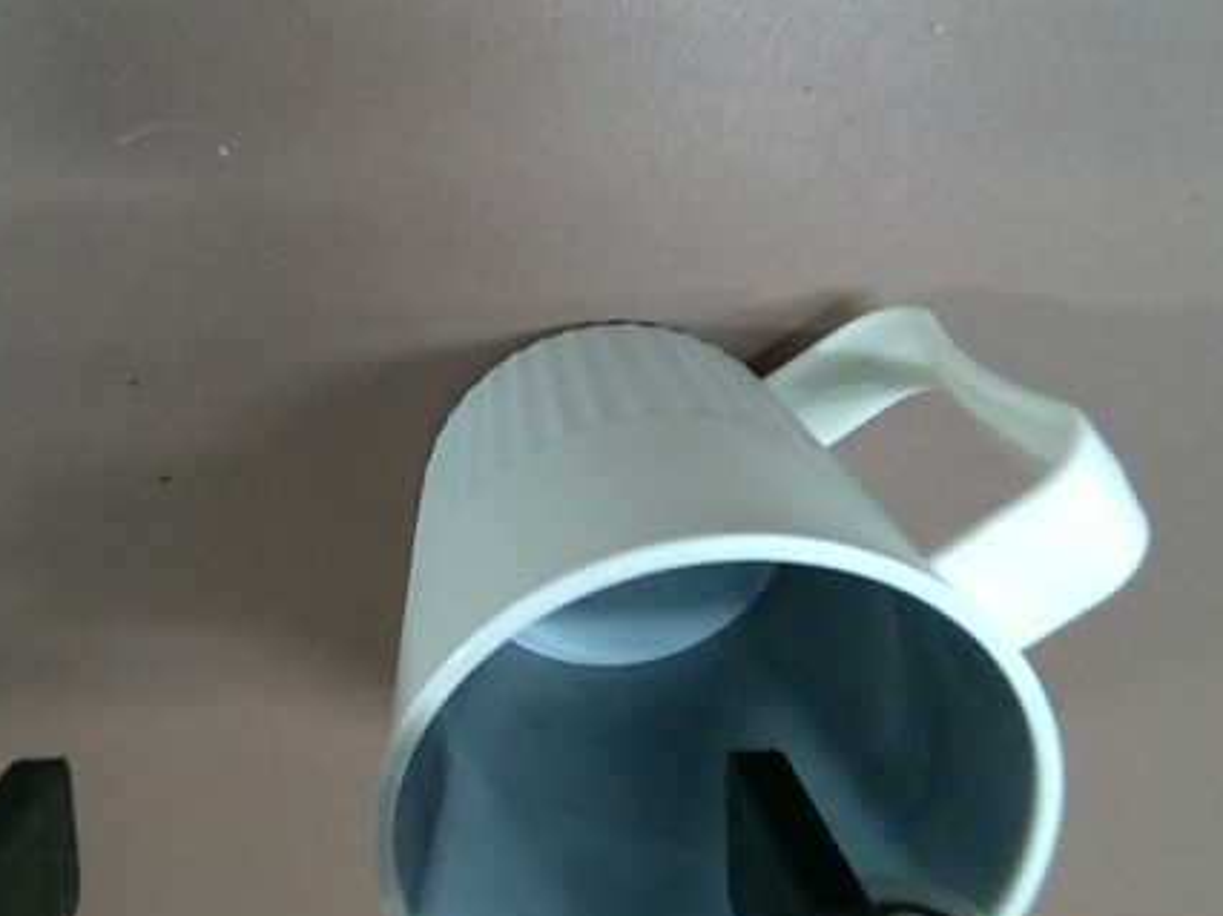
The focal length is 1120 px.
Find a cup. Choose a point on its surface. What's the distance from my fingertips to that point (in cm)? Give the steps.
Where the fingertips would meet: pixel (404, 770), depth ~ 16.4 cm
Cup: pixel (558, 733), depth ~ 20.9 cm
Ahead = object depth - fingertip depth = 20.9 - 16.4 = 4.5 cm
Right of the fingertips ~ 2.6 cm
Down from the fingertips ~ 1.0 cm
Straight-line distance = sqrt(ahead**2 + right**2 + down**2) = sqrt(4.5**2 + 2.6**2 + 1.0**2) = 5.3 cm
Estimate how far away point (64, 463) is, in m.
0.22
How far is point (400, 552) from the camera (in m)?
0.23
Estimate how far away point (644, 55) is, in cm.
19.7
